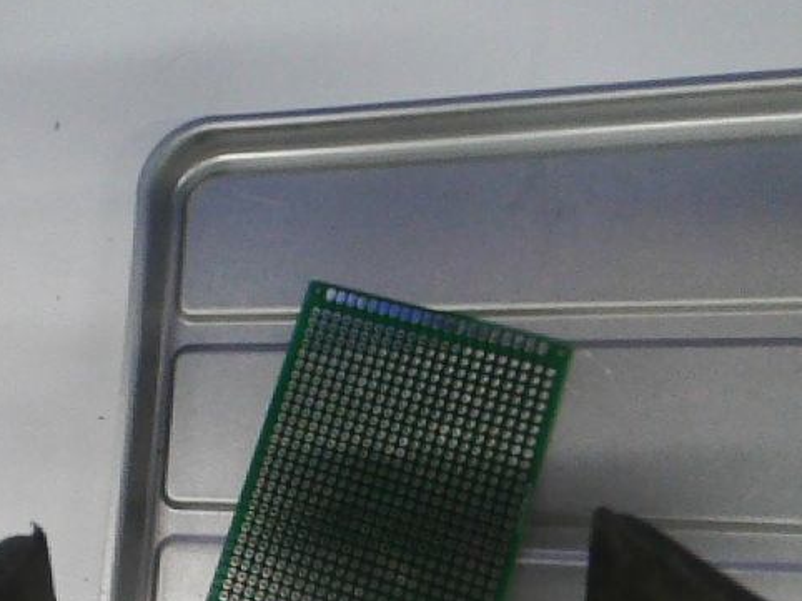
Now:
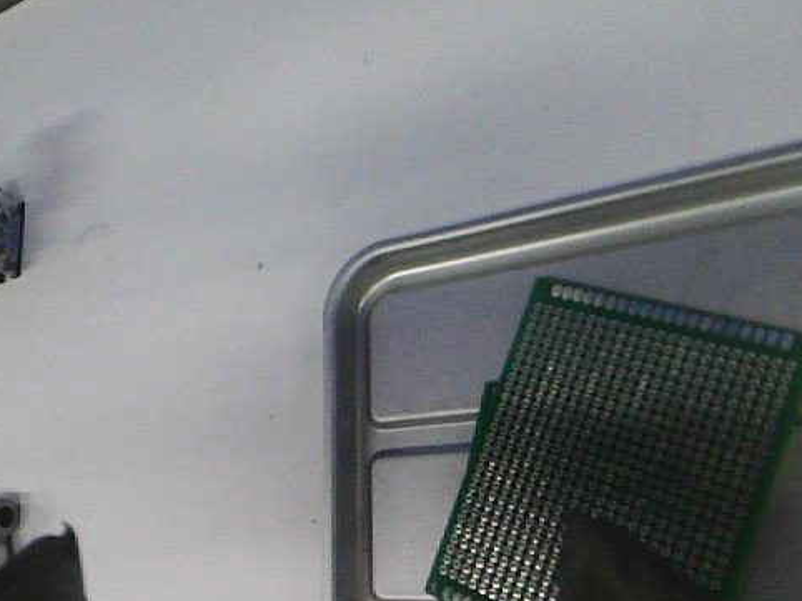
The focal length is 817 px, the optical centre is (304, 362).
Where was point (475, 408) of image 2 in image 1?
[295, 308]
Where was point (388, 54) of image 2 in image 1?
out of view
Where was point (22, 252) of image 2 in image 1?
out of view
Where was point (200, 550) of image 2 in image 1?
out of view
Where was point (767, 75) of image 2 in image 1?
[608, 15]
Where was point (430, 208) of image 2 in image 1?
[265, 92]
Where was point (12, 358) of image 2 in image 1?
out of view
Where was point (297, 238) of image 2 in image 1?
[107, 101]
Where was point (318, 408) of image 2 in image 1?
[118, 294]
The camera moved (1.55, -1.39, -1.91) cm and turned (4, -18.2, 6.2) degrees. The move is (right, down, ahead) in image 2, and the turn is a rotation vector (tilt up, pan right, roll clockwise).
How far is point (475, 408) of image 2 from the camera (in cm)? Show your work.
Match in image 1: (295, 308)
Lens distortion: small
Without the rotation = (295, 308) rotated by (-4, 18.2, -6.2) degrees = (559, 351)
Parallax in x = 559 − 475 = 84 px
Pixels from centre = 559 − 304 = 255 px
Depth = (focal length × move right − pixels from centre × move ahead) / parallax = (817 × 1.55 − 255 × (-1.91)) / 84 = (1266.35 − (-487.05)) / 84 = 1753.4 / 84 = 20.9 cm
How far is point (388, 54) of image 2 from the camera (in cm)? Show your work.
Match in image 1: out of view, so can't triangulate
Estimated depth ≈ 24.8 cm
